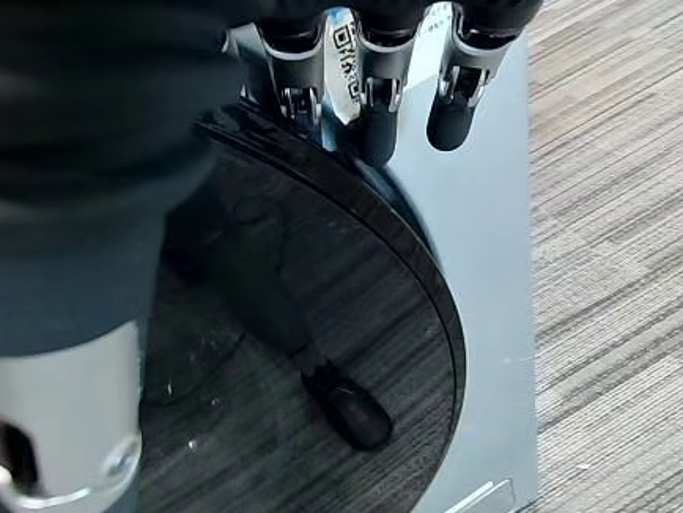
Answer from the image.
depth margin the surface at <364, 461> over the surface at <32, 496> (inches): 6.7
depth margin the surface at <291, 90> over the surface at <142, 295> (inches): 2.9
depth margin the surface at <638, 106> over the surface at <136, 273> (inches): 27.2
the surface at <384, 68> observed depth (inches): 5.4
